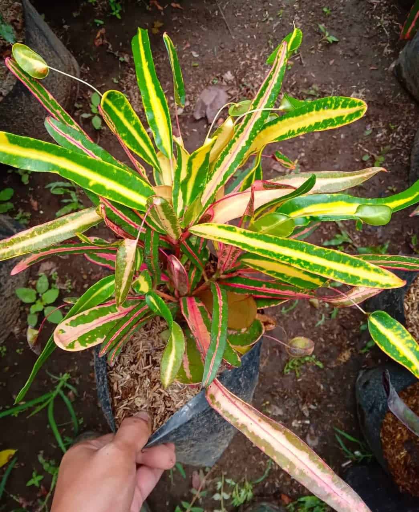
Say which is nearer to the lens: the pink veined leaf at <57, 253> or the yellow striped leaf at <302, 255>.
the yellow striped leaf
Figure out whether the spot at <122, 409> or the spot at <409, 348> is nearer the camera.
the spot at <409, 348>
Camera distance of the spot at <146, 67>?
0.400 meters
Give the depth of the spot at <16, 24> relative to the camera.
0.621 meters
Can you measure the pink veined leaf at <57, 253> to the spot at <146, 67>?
0.169 meters
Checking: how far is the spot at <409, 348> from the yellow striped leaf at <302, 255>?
0.115 meters
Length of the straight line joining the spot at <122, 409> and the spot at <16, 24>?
0.480 meters
